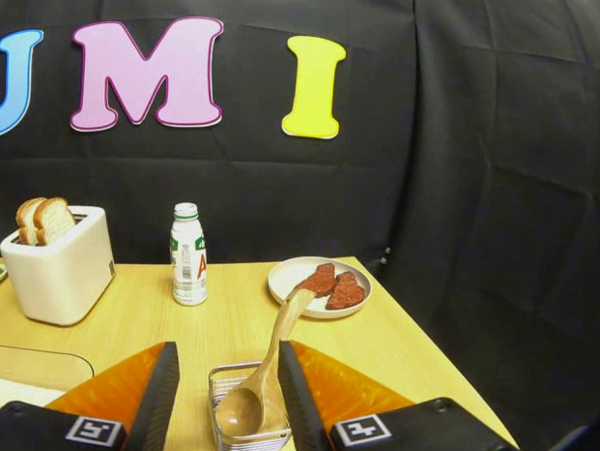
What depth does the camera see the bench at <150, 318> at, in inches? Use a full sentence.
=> The estimated depth of the bench at <150, 318> from the camera is 18.1 inches.
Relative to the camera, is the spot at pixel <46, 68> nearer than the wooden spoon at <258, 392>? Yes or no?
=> No
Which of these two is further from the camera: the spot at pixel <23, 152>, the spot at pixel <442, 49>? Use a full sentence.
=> Of the spot at pixel <23, 152> and the spot at pixel <442, 49>, the camera is farther from the spot at pixel <442, 49>.
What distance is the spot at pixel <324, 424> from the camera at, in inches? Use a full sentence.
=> The camera sees the spot at pixel <324, 424> at a depth of 3.1 inches.
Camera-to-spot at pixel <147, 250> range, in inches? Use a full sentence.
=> Seen from the camera, the spot at pixel <147, 250> lies at a depth of 27.9 inches.
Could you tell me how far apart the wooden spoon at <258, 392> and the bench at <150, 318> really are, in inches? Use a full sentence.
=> Measured point to point, the wooden spoon at <258, 392> and the bench at <150, 318> are 12.4 inches apart.
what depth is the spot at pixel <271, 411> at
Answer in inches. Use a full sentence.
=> From the viewpoint of this photo, the spot at pixel <271, 411> is 8.8 inches away.
